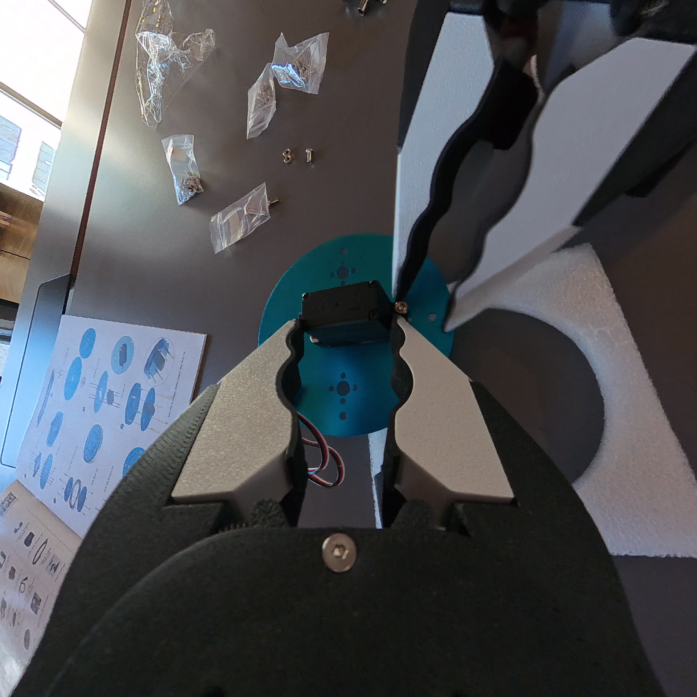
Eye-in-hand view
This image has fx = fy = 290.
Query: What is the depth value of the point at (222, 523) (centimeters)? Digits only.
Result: 6.1
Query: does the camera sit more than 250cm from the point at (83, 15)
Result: yes
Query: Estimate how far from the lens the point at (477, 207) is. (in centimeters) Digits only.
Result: 16.8
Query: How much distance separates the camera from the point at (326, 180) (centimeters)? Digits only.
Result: 22.2
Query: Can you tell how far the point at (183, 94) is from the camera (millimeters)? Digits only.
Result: 343
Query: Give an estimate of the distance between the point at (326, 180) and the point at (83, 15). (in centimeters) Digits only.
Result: 535.3
